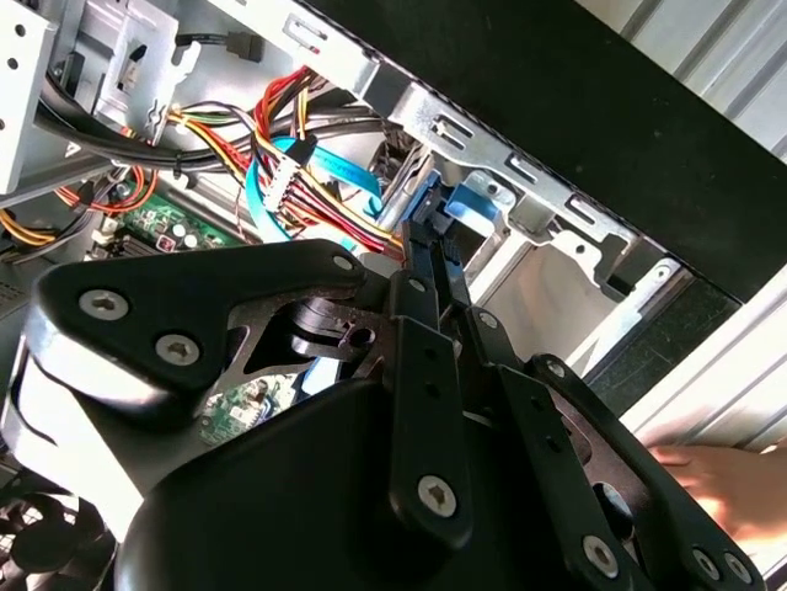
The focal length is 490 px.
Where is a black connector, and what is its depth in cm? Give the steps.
Position in the image: (241, 43)
Endpoints: (226, 47), (262, 47)
Size in pixels = 262 − 226 = 36 px
Real size ≈ 2.0 cm
Depth = focal length × real size ÷ size in pixels = 490 × 2.0 ÷ 36 = 27.2 cm
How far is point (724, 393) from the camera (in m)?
0.36
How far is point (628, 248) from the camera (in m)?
0.15
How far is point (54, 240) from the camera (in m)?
0.30
